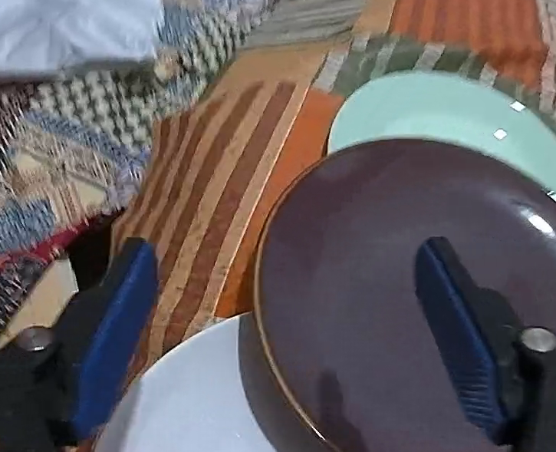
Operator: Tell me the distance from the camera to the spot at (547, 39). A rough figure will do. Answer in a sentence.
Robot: The camera sees the spot at (547, 39) at a depth of 0.43 meters.
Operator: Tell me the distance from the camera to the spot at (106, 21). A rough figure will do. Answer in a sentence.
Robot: The camera sees the spot at (106, 21) at a depth of 0.53 meters.
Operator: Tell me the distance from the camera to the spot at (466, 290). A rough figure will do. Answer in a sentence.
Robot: The camera sees the spot at (466, 290) at a depth of 0.09 meters.
